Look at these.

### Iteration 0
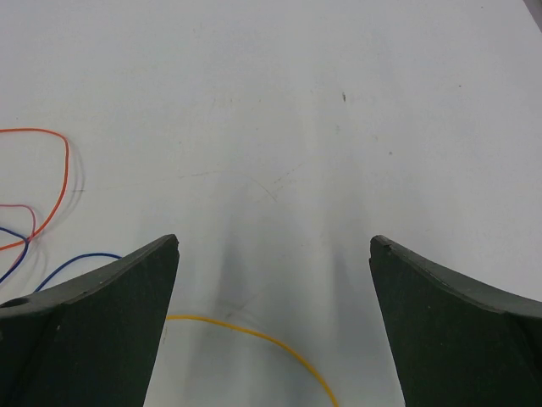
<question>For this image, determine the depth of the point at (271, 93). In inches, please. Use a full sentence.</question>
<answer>Looking through the camera, the point at (271, 93) is about 10.8 inches away.</answer>
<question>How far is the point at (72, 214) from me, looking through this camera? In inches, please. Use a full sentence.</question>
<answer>As far as I can tell, the point at (72, 214) is 9.4 inches from the camera.</answer>
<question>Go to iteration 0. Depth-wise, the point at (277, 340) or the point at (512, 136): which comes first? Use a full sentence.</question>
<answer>Comparing the point at (277, 340) and the point at (512, 136), the smaller distance from the camera belongs to the point at (277, 340).</answer>
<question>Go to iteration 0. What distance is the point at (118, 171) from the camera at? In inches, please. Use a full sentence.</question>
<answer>The distance between the lens and the point at (118, 171) is 9.9 inches.</answer>

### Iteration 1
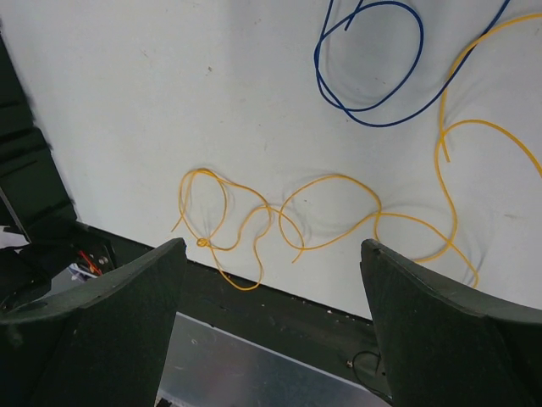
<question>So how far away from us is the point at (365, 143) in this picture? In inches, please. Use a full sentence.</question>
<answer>Relative to the camera, the point at (365, 143) sits at a depth of 10.3 inches.</answer>
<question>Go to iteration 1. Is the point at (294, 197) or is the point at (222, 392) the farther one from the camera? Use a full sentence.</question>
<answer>From the camera's viewpoint, the farther of the point at (294, 197) and the point at (222, 392) is the point at (222, 392).</answer>
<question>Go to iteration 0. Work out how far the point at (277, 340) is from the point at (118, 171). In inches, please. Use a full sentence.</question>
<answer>The segment joining the point at (277, 340) and the point at (118, 171) has a length of 6.7 inches.</answer>
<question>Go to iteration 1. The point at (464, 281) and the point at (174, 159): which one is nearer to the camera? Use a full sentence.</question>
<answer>Between the point at (464, 281) and the point at (174, 159), the one that comes first in depth is the point at (464, 281).</answer>
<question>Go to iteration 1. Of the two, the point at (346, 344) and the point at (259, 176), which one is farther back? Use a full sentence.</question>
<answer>From the camera's viewpoint, the farther of the point at (346, 344) and the point at (259, 176) is the point at (346, 344).</answer>
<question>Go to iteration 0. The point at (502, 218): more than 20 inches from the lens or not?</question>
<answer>no</answer>
